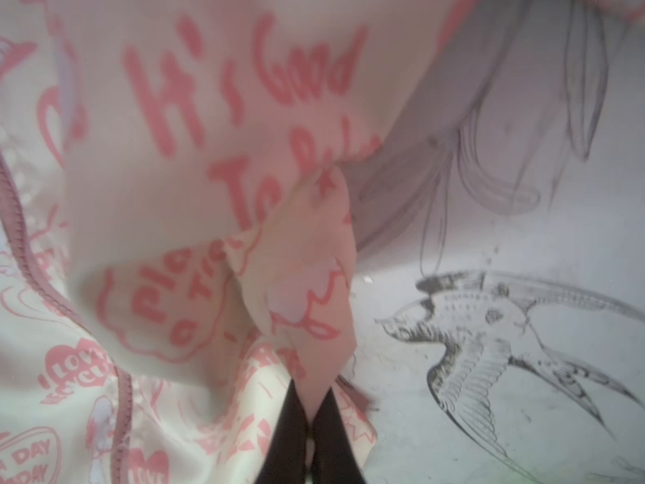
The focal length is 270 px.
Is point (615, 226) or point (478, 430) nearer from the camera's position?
point (615, 226)

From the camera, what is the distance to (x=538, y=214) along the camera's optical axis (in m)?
0.116

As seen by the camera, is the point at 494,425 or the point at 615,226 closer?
the point at 615,226

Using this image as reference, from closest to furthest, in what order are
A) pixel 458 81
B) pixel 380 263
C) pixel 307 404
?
pixel 307 404
pixel 458 81
pixel 380 263

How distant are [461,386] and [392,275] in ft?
0.244

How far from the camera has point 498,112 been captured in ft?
0.333

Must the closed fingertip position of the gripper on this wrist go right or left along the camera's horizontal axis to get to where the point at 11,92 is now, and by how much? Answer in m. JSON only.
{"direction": "left", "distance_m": 0.107}

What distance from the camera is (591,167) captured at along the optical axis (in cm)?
10.9

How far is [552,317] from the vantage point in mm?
133

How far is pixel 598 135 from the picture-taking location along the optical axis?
105 millimetres

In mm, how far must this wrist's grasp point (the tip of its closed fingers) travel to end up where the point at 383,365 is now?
61

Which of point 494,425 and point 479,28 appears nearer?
point 479,28

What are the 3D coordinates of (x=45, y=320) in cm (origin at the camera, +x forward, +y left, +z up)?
(12.5, 13.5, -3.6)

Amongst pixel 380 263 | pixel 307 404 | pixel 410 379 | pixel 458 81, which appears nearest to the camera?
pixel 307 404

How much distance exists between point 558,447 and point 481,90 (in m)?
0.189

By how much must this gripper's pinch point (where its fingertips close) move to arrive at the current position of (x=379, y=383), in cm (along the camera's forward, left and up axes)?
(5.3, -3.5, -2.1)

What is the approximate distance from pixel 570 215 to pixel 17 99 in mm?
214

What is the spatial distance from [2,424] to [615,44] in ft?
1.058

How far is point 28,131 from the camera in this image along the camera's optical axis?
9.4cm

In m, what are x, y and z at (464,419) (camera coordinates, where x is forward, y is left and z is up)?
(0.157, -0.078, -0.092)

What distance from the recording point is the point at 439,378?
147mm

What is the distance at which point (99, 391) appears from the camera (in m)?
0.140

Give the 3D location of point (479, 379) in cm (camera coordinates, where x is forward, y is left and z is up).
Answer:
(14.7, -8.1, -6.6)

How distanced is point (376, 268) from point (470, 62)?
0.079 meters

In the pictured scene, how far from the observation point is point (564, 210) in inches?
4.53

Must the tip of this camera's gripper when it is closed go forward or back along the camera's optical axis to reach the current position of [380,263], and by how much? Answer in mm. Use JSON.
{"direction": "forward", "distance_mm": 27}

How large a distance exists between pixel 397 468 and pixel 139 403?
15.6 centimetres
